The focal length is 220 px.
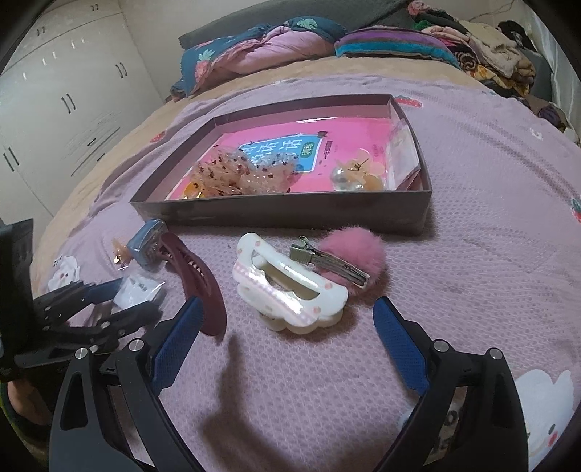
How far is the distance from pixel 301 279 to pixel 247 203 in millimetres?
74

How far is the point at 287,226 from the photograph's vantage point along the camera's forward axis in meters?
0.173

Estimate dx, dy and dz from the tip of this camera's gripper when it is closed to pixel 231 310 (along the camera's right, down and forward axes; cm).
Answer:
(-3.9, 1.2, 1.3)

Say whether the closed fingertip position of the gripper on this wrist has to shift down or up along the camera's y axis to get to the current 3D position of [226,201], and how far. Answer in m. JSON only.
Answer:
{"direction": "up", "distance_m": 0.065}

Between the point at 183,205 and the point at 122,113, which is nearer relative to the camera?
the point at 183,205

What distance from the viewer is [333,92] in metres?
0.374

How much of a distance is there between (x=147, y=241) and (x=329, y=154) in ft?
0.671

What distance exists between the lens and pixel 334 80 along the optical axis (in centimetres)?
43.8

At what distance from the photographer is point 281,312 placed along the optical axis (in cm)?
11.1

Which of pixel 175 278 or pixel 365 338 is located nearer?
pixel 365 338

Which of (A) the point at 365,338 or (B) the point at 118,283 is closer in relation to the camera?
(A) the point at 365,338

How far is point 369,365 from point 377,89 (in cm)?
46.6

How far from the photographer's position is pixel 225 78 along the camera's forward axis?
3.371ft

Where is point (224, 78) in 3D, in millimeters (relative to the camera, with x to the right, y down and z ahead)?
(-377, -938, 1019)

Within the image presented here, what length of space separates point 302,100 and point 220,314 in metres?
0.309

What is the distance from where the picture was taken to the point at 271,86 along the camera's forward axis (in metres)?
0.496

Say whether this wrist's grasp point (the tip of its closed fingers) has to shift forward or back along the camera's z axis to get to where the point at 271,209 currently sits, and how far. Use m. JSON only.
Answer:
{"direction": "forward", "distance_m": 0.031}

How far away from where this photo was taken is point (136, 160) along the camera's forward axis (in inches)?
15.99

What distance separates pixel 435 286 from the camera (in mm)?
115

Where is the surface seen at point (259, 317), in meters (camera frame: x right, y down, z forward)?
(-0.018, 0.050, 0.134)

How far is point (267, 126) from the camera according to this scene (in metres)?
0.330

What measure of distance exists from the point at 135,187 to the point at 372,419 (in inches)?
17.66

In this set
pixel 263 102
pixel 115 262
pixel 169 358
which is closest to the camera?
pixel 169 358

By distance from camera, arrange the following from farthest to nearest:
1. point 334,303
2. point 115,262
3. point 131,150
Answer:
1. point 131,150
2. point 115,262
3. point 334,303

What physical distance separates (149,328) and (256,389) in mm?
104

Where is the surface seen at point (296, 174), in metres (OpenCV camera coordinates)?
(0.008, -0.065, 0.219)

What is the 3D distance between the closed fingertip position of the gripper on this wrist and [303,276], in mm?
21
